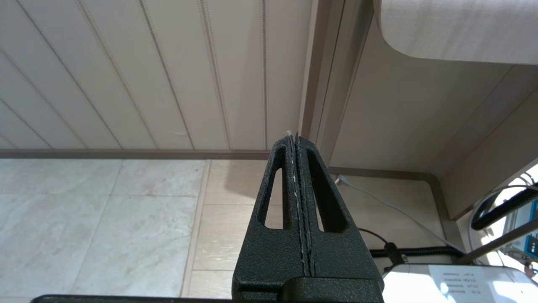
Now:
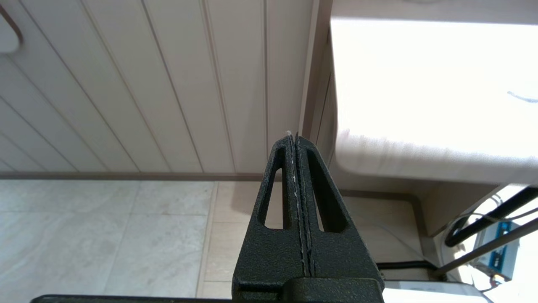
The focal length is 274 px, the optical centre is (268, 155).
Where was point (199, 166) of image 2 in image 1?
[190, 142]
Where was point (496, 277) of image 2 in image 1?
[533, 264]
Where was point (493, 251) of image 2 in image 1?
[528, 235]
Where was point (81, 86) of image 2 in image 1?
[38, 28]
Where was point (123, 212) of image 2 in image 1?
[102, 193]
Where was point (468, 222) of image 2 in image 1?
[495, 204]
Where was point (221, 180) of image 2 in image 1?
[214, 158]
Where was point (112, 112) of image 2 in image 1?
[82, 65]
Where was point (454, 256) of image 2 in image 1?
[482, 241]
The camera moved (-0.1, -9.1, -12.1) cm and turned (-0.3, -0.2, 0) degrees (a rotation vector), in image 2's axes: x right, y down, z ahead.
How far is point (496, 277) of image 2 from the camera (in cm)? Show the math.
In image 1: (533, 264)
Lens distortion: small
Without the rotation = (533, 264) rotated by (0.3, 0.2, 0) degrees = (534, 263)
Shift in x = 534 − 496 = 38 px
Pixels from centre = 534 − 268 = 266 px
Depth = (focal length × move right − pixels from centre × move ahead) / shift = (274 × (-0.1) − 266 × (-12.1)) / 38 = (-27.4 − (-3218.6)) / 38 = 3191.2 / 38 = 84.0 cm
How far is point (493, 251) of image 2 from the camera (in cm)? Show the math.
In image 1: (528, 235)
Lens distortion: small
Without the rotation = (528, 235) rotated by (0.3, 0.2, 0) degrees = (529, 234)
Shift in x = 529 − 493 = 36 px
Pixels from centre = 529 − 268 = 261 px
Depth = (focal length × move right − pixels from centre × move ahead) / shift = (274 × (-0.1) − 261 × (-12.1)) / 36 = (-27.4 − (-3158.1)) / 36 = 3130.7 / 36 = 87.0 cm
